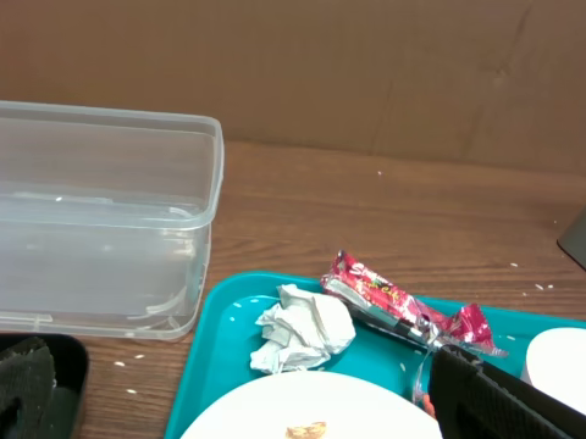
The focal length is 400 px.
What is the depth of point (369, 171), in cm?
56.6
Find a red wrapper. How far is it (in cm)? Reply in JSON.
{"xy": [465, 327], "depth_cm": 27.0}
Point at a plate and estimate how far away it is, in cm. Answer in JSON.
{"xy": [283, 401], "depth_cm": 24.5}
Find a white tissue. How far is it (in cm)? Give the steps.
Location: (308, 322)
Opposite edges: (256, 322), (346, 346)
Size in the image = sqrt((346 - 256)**2 + (346 - 322)**2) = 93 px
Real size ~ 6.4 cm
Depth = focal length * real size / size in the image = 400 * 6.4 / 93 = 27.5 cm
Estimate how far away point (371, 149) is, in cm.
61.7
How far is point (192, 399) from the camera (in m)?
0.247
